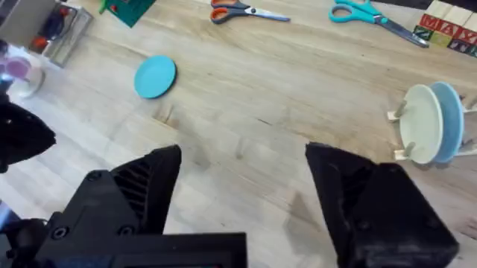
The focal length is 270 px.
To grasp the blue plate seen at <154, 77>, the gripper must open about 11.6 cm.
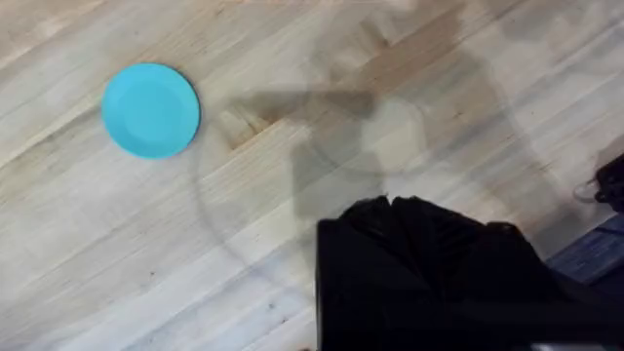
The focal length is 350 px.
To grasp the cyan-blue plate, the gripper must open about 11.6 cm.
